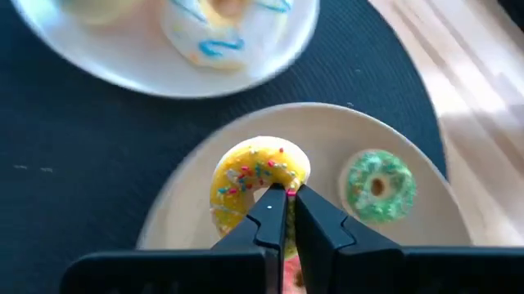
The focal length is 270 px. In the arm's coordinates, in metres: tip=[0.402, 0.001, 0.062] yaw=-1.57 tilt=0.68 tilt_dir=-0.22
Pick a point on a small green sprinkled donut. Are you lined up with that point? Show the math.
Small green sprinkled donut: at (377, 185)
Where the gripper would land, going straight down: (263, 206)
Error right in the image: about 0.073 m
Error up in the image: about 0.013 m
Image right, in the arm's axes = (cos(yaw), sin(yaw)) = (cos(-1.57), sin(-1.57)) = (0.001, -1.000)
Image up, in the arm's axes = (-sin(yaw), cos(yaw)) = (1.000, 0.001)
Move = error right * image right + error up * image up = 0.073 * (0.001, -1.000) + 0.013 * (1.000, 0.001) = (0.013, -0.073) m
Goal = tip + move = (0.402, 0.001) + (0.013, -0.073) = (0.415, -0.072) m
Distance to move = sqrt(0.013^2 + (-0.073)^2) = 0.074 m
Lined up (within 0.02 m)? 0.074 >= 0.02, so no
